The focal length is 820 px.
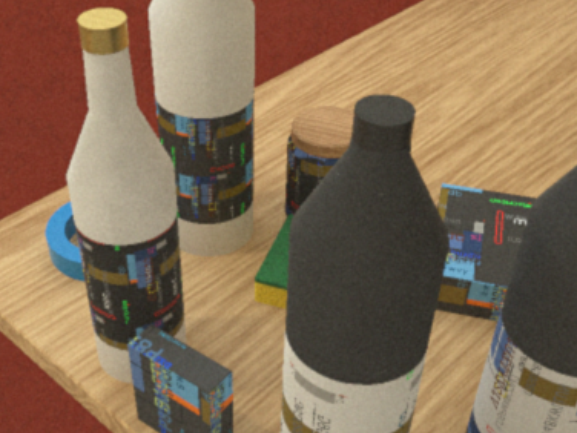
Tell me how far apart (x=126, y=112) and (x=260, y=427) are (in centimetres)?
26.7

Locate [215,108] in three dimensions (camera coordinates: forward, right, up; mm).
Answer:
(691, -62, 91)

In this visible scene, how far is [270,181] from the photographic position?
89.1 cm

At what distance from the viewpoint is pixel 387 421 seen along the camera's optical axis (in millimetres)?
498

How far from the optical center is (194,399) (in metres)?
0.56

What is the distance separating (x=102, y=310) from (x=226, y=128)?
19.5 centimetres

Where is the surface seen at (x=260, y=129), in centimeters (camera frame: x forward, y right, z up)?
(97.3, -3.4, 10.2)

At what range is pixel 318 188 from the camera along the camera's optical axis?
444 mm

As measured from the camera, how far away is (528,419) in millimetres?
516

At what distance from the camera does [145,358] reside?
0.57 m

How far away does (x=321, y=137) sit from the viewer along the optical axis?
30.02 inches

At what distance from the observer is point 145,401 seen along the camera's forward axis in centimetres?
60.9
